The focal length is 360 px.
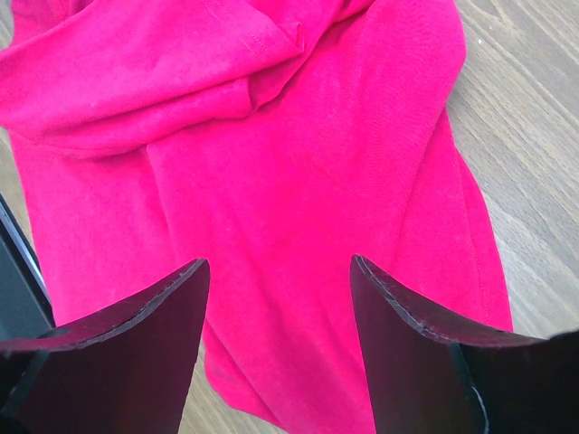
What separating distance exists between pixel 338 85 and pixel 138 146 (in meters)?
0.149

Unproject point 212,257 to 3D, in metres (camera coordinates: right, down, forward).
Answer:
(-0.054, 0.026, 0.246)

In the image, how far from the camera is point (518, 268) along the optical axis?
227mm

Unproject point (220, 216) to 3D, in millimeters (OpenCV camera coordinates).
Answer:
(-50, -2, 252)

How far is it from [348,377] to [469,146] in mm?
173

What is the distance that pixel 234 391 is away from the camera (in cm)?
24.7

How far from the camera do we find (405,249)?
0.228m

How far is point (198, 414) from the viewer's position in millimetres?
268

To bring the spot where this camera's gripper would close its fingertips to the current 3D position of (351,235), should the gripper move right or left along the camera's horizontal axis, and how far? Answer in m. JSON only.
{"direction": "right", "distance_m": 0.046}

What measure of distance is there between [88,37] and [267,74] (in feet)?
0.425

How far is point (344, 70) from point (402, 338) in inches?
7.72

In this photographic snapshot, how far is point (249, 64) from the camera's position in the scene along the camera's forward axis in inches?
8.84

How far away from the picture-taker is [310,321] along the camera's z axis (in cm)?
24.3

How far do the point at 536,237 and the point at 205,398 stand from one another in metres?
0.256

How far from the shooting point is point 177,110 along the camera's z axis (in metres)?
0.240

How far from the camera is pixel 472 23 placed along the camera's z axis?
9.49 inches

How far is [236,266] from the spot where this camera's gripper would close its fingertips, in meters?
0.104

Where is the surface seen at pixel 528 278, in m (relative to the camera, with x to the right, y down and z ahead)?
(0.152, 0.037, 0.226)

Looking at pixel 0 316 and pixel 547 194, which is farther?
pixel 0 316

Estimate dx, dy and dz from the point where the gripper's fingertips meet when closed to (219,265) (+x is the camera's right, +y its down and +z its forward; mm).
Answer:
(-44, 12, 97)

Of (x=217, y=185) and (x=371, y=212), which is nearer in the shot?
(x=371, y=212)

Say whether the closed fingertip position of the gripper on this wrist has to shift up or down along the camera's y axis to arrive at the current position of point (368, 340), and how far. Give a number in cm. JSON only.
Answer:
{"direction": "down", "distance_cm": 2.1}

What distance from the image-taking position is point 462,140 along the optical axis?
238 millimetres

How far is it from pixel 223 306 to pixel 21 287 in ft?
0.667

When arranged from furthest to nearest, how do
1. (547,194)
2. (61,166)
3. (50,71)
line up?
1. (61,166)
2. (50,71)
3. (547,194)

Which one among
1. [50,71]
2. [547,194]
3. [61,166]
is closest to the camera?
[547,194]
